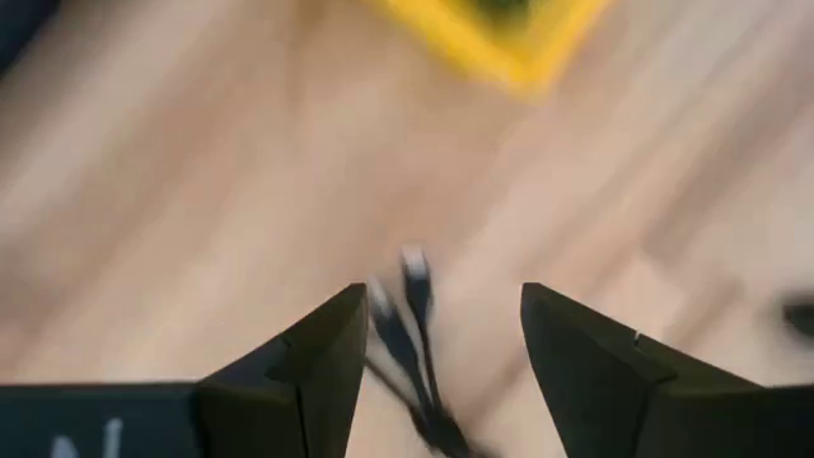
### For the fingers to point straight at the yellow basket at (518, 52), how much horizontal and vertical travel is needed? Report lengths in cm.
2.1 right, then 6.4 up

### How far away along the pointing direction is the yellow basket from the gripper fingertips? Report lengths in cm. Just the number.
3.5

